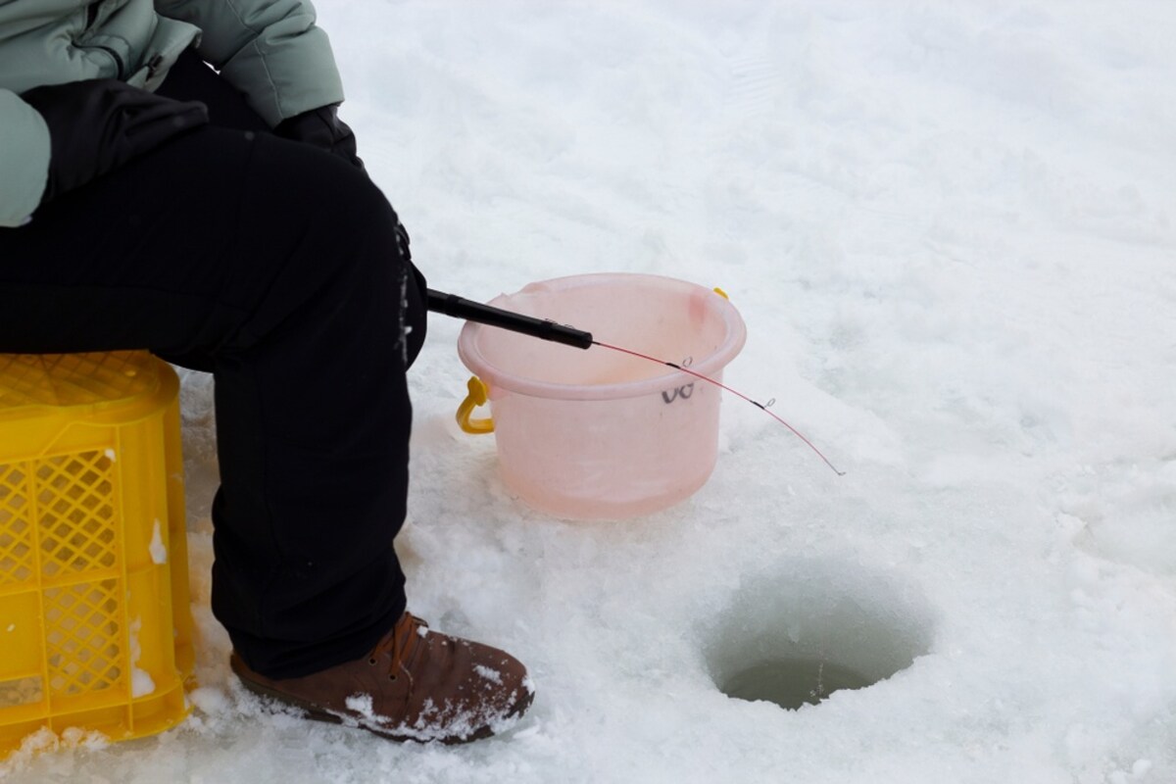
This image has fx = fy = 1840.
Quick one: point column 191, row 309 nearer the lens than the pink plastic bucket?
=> yes
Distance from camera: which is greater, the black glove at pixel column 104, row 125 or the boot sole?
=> the boot sole
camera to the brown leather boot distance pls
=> 1.79 m
